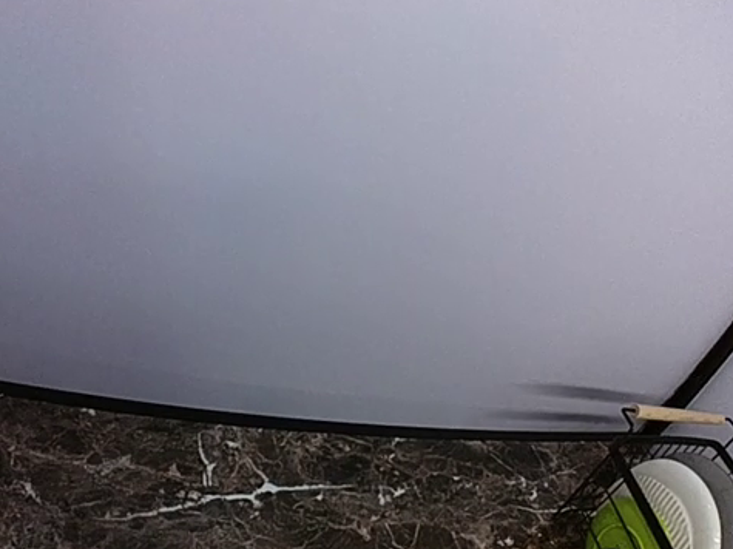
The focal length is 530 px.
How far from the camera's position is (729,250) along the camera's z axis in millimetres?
703

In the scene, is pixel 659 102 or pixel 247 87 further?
pixel 659 102

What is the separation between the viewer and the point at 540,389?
2.498 ft

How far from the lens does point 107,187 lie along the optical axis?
425 mm

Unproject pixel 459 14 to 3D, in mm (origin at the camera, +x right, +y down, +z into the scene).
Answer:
(79, -223, 414)

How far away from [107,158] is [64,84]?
0.08 m

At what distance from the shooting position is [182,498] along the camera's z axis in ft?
1.57

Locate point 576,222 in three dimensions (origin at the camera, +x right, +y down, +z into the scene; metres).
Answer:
(0.245, -0.063, 0.586)

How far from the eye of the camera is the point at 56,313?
477mm

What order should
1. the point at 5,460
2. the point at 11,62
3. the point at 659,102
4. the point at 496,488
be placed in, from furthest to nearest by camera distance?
the point at 496,488 → the point at 659,102 → the point at 5,460 → the point at 11,62

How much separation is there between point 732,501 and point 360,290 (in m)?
0.51

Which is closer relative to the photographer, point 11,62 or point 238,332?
point 11,62

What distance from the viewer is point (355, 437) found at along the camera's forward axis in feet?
2.13

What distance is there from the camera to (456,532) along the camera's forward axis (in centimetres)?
57.4

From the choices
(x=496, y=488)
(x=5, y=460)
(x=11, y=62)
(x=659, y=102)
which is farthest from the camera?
(x=496, y=488)

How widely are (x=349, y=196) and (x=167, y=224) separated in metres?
0.17

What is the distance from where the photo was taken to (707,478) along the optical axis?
51.0 centimetres

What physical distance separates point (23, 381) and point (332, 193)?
0.41 metres

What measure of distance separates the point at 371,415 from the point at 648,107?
1.692 feet

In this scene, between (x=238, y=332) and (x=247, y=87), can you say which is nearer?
(x=247, y=87)

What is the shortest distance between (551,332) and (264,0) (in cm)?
54.2

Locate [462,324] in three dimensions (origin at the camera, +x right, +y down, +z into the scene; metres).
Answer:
(0.116, 0.060, 0.632)

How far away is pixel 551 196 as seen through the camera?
0.56 m
